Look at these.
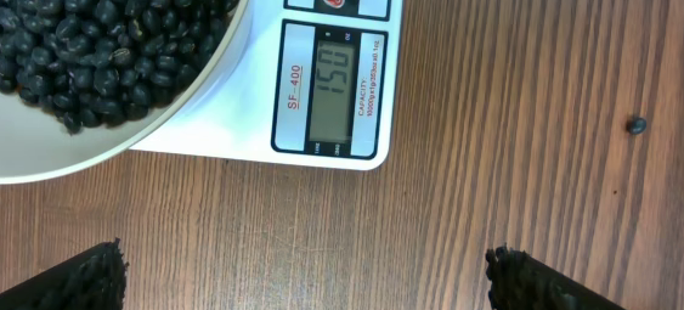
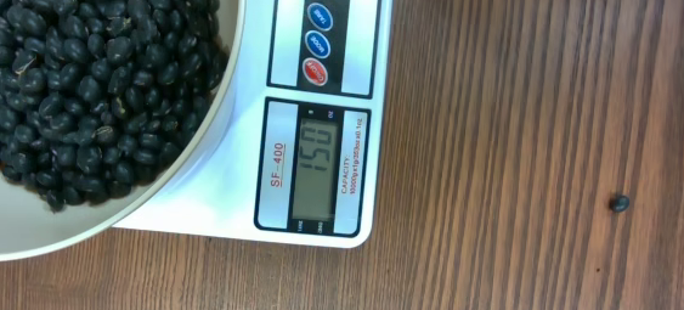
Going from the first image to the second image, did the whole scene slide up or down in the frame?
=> Down
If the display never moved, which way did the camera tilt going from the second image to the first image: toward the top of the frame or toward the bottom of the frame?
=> Toward the bottom of the frame
